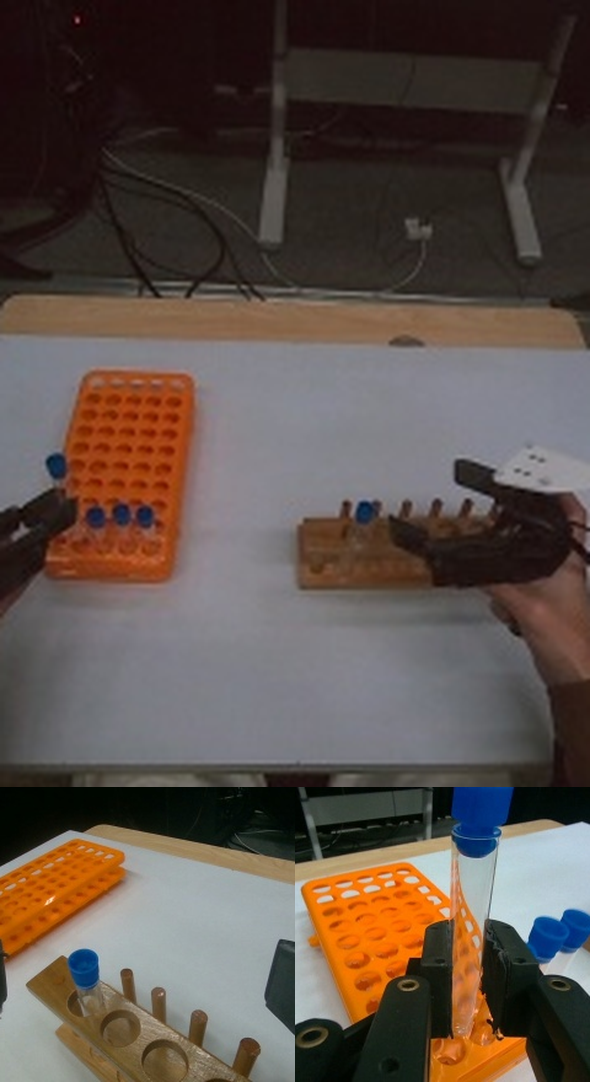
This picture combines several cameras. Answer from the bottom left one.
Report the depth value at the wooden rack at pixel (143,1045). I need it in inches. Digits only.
5.6
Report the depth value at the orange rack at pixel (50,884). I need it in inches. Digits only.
13.7
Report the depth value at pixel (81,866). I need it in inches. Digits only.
14.9
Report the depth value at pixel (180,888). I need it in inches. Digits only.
15.7
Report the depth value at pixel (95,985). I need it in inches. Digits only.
5.7
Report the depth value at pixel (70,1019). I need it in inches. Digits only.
6.1
